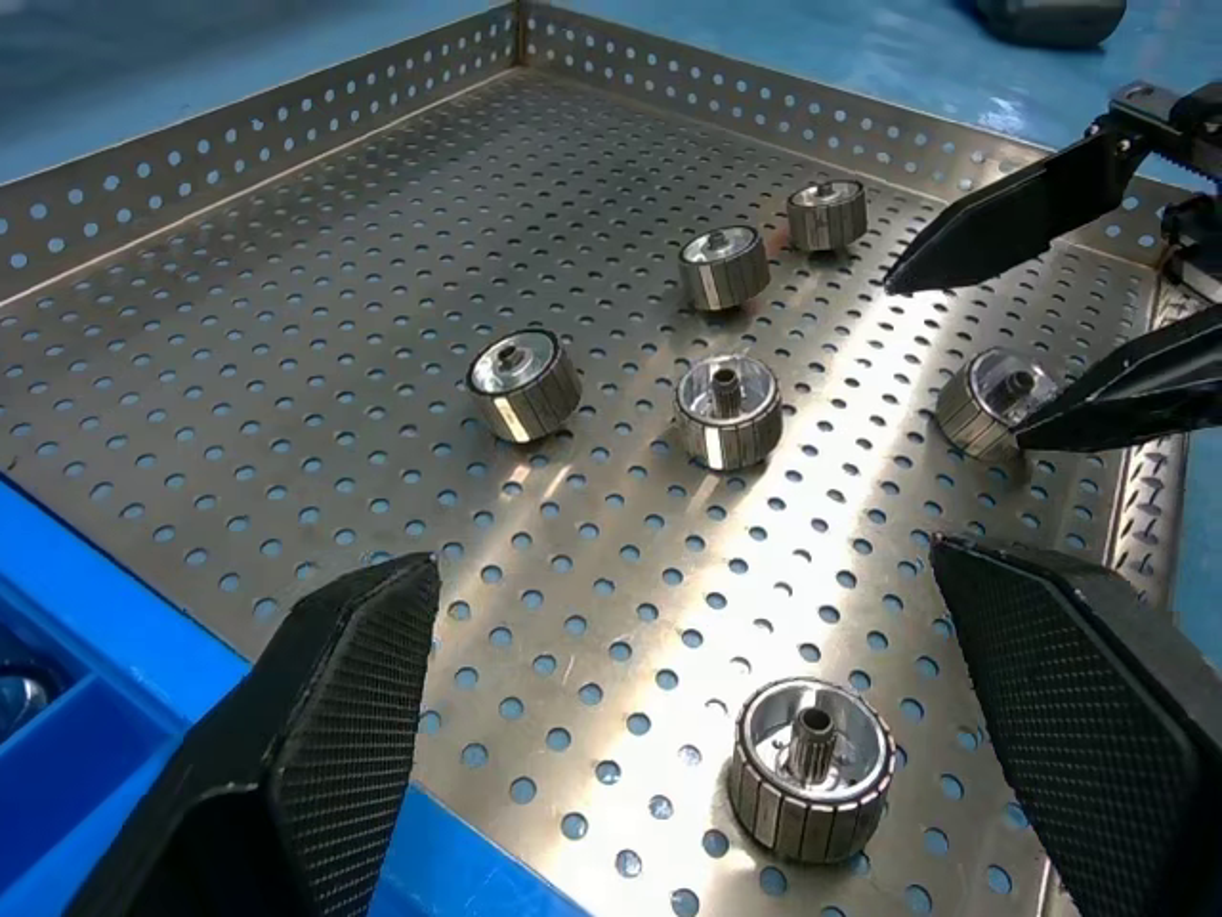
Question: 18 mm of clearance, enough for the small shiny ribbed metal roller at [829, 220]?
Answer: No.

